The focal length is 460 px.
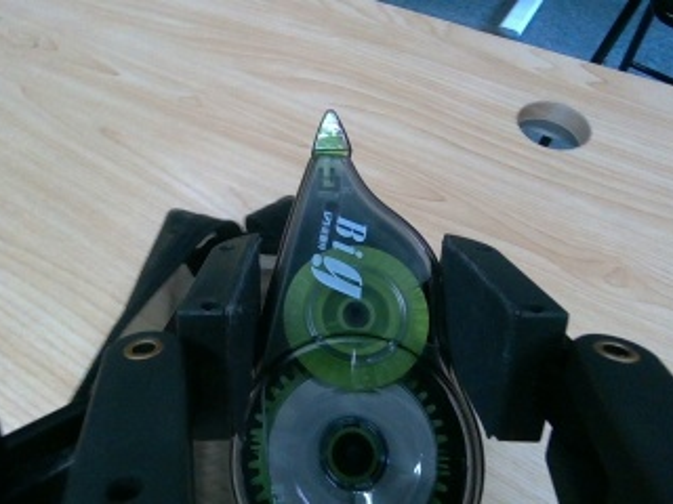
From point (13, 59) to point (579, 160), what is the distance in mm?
446

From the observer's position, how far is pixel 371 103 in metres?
0.341

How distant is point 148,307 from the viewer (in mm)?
179

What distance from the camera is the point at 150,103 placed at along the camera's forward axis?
336mm

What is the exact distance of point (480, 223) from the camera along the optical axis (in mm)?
284

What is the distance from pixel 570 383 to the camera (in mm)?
68

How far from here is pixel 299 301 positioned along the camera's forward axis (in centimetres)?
8.2

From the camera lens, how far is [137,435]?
4.9 centimetres

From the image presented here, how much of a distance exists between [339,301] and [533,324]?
3.1 centimetres

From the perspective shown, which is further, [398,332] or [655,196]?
[655,196]

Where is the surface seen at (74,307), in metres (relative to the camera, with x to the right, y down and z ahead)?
(-0.146, 0.031, 0.245)

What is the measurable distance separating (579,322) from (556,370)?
202 mm

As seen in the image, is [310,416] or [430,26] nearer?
[310,416]

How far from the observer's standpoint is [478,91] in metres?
0.350

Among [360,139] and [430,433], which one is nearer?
[430,433]

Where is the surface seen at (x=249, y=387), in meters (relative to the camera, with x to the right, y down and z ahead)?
(-0.016, 0.024, 0.080)

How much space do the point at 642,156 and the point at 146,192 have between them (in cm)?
32.9

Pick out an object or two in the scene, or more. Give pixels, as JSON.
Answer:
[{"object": "clear correction tape dispenser", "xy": [354, 316]}]
